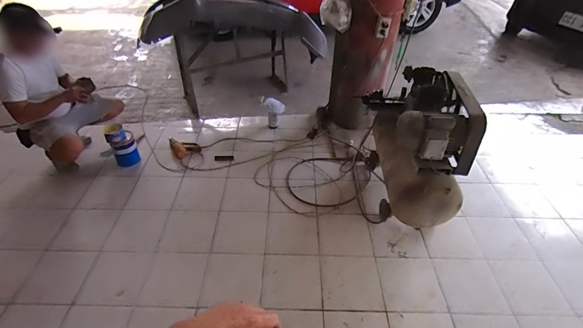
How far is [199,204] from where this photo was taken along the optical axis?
6.445ft

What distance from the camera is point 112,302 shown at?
1.583 metres

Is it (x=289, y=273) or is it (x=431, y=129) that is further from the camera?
(x=289, y=273)

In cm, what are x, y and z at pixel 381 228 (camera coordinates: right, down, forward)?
(50.2, 36.2, 184.3)

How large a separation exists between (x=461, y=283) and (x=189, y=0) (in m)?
2.413

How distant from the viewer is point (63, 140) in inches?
74.96

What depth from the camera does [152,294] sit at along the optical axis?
162.0 centimetres

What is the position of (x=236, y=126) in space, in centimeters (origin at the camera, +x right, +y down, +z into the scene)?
(-44.4, -30.0, 262.4)

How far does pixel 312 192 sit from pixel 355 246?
463mm

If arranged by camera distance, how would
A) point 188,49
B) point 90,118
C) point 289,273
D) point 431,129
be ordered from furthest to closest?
point 188,49 → point 90,118 → point 289,273 → point 431,129

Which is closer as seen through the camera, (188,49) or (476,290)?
(476,290)

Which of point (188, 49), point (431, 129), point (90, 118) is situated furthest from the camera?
point (188, 49)

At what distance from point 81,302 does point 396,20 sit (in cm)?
234.1

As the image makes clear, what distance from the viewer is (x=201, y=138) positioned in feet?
8.082

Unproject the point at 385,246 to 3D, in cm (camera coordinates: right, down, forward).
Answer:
(50.1, 44.1, 176.1)

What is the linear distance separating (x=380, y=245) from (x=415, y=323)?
1.323 feet

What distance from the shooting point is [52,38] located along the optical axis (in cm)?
170.9

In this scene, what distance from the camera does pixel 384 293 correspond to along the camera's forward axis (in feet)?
5.205

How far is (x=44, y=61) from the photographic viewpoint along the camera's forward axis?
1789 millimetres

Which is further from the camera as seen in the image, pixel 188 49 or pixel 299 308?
pixel 188 49

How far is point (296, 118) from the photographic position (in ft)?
8.621

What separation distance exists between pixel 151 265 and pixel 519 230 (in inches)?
79.57

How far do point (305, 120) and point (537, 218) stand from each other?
163.5 cm
